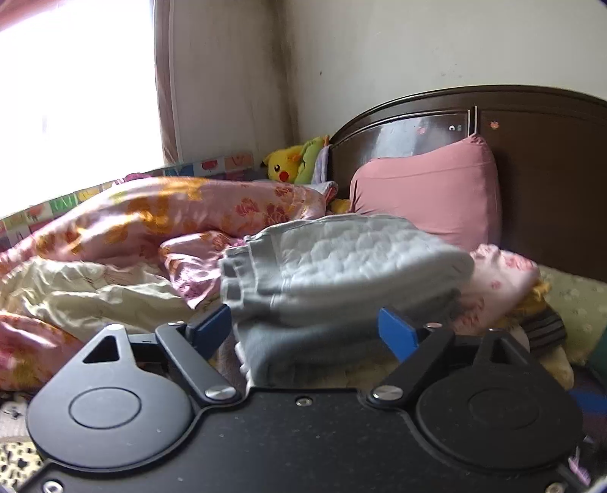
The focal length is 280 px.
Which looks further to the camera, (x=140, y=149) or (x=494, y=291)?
(x=140, y=149)

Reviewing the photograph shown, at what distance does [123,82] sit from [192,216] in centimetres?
117.8

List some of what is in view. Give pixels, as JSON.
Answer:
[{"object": "headboard", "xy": [549, 159]}]

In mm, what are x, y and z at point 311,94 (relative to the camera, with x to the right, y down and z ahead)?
(35, -844, 1425)

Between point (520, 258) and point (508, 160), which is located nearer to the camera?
point (520, 258)

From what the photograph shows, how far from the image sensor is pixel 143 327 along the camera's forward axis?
1.588 feet

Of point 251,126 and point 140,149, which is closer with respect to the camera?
point 140,149

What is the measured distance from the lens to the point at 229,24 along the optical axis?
50.49 inches

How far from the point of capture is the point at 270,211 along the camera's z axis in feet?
2.521

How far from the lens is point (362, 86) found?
110.9 centimetres

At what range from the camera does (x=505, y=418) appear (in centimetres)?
4.3

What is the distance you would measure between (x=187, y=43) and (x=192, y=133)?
22.50 inches

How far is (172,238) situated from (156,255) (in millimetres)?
60

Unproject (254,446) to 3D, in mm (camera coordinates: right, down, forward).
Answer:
(-10, 41, 46)

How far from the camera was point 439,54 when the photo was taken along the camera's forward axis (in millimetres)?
736

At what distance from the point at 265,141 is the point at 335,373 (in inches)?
62.57

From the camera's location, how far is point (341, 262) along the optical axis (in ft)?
0.805

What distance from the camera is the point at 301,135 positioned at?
1.624 m
